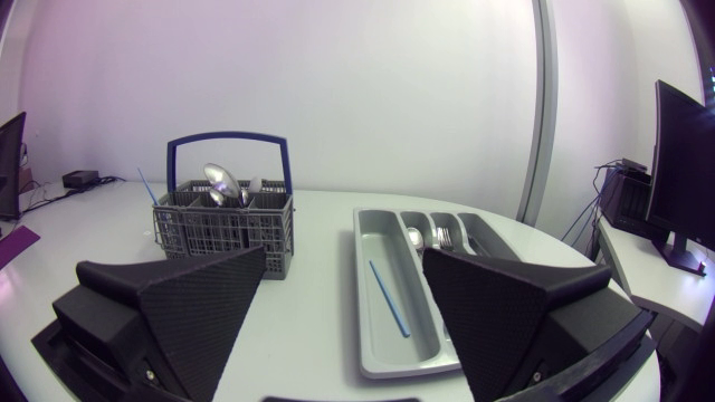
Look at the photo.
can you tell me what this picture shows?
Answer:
a two-jawed gripper is over a white table with a grey cutlery basket and a grey divided tray, both holding some utensils, with monitors off to the sides.
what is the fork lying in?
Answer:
the fork is in a compartment of the grey cutlery tray.
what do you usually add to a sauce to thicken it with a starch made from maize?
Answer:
cornstarch, mixed with cold water
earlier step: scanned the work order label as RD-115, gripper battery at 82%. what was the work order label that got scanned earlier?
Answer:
the work order label was RD-115.
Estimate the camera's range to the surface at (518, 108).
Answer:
75.4 cm.
